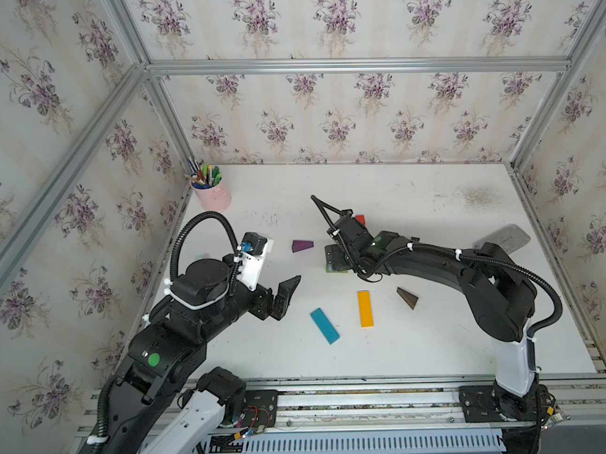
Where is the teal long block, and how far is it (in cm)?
(318, 315), 87.1 cm
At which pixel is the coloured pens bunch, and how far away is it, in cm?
(201, 176), 104.1 cm
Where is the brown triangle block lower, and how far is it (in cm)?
(411, 300), 88.2 cm
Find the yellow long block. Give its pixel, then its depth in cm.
(363, 296), 90.7 cm
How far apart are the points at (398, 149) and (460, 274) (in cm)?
76.0
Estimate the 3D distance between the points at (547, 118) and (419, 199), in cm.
48.1
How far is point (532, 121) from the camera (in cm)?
113.8
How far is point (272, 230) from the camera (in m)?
1.035
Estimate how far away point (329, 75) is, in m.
1.020
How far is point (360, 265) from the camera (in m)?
0.692
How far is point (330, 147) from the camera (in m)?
1.216
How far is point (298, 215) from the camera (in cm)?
108.0
